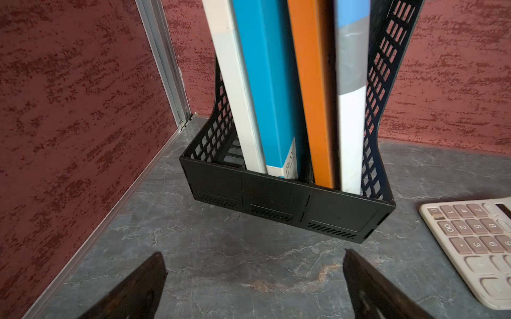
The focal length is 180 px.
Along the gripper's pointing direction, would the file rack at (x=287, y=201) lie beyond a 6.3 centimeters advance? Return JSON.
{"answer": true}
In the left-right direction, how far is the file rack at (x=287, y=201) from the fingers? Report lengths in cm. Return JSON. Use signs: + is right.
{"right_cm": 4.3}
